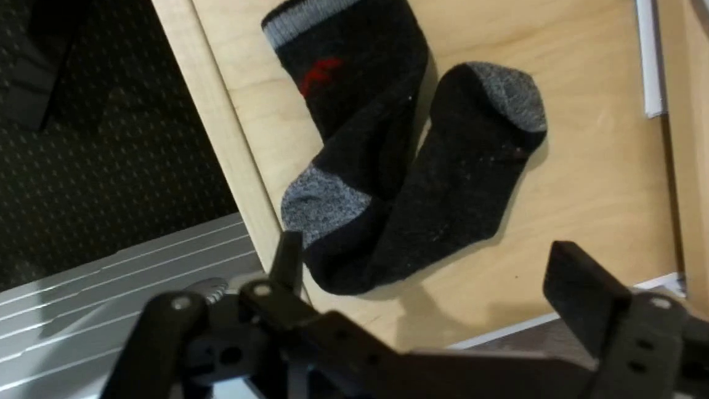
Which sits closer to the camera, the spot at pixel 509,95 or the spot at pixel 84,235, in this frame?
the spot at pixel 509,95

Report the depth value at the spot at pixel 461,270.
11.8 inches

Compute the depth of the spot at pixel 166,183 in camera coordinates.
39.6 inches

The spot at pixel 187,62 is how far from the camera?
9.8 inches

